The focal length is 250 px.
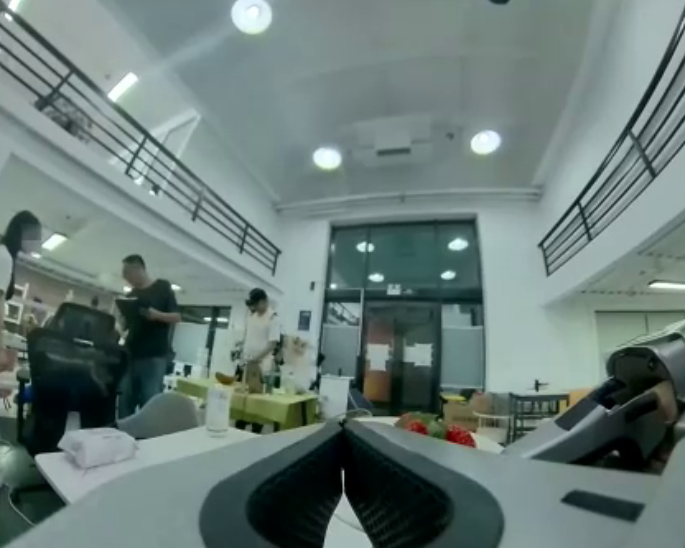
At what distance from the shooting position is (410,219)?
6096 millimetres

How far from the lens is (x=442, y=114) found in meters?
4.14

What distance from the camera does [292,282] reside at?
6.18 m

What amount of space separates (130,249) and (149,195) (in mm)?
1244

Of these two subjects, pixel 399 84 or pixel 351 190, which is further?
pixel 351 190

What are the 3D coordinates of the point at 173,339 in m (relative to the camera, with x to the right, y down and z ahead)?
(-5.184, 1.931, 6.598)

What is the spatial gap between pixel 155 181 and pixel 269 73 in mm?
2594

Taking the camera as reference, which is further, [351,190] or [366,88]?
[351,190]

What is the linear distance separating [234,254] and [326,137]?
3006 millimetres

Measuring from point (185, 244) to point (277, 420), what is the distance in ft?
10.18

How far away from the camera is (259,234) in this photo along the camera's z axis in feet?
18.56

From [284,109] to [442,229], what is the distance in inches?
172.00

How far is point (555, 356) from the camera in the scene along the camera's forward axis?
13.107 feet

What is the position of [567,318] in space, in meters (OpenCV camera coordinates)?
(4.720, 0.816, 4.169)

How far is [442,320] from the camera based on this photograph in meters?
5.20

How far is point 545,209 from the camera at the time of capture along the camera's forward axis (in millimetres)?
4693

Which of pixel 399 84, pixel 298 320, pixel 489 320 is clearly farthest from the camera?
pixel 298 320

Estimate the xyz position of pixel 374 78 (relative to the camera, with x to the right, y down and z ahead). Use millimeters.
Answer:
(542, -3316, 3693)

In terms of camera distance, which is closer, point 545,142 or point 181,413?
point 181,413

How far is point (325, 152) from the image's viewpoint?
481.1 centimetres

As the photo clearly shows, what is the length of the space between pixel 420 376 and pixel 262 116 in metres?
6.20

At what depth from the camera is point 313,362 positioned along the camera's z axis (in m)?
5.19

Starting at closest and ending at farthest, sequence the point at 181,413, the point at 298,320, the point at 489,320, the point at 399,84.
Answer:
the point at 181,413 < the point at 399,84 < the point at 489,320 < the point at 298,320
